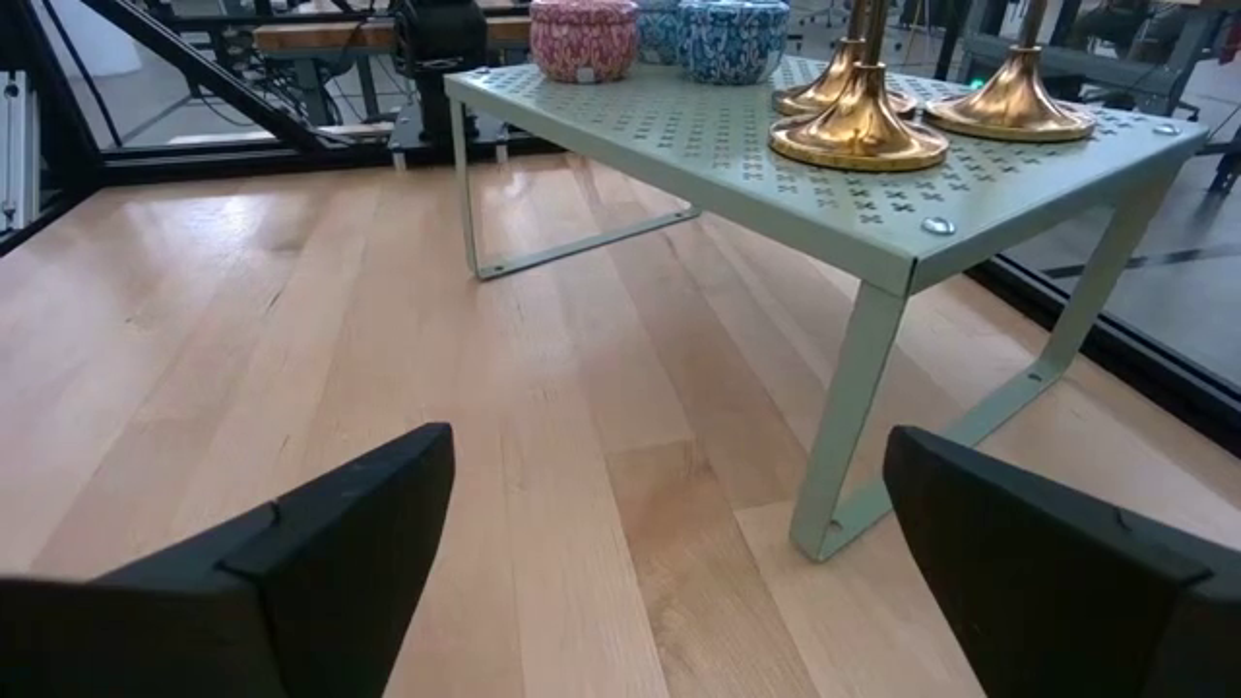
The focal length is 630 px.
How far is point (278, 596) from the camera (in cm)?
6.1
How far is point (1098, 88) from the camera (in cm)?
281.1
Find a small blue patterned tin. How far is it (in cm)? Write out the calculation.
Location: (733, 30)
Edge pixels: (681, 42), (784, 42)
Span in pixels = 784 - 681 = 103 px
Real span: about 5.8 cm
Depth = focal length * real span / span in pixels = 630 * 5.8 / 103 = 35.5 cm
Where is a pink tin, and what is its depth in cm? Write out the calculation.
Location: (584, 30)
Edge pixels: (530, 41), (636, 41)
Span in pixels = 636 - 530 = 106 px
Real span: about 6.2 cm
Depth = focal length * real span / span in pixels = 630 * 6.2 / 106 = 36.8 cm
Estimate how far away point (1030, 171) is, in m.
0.224
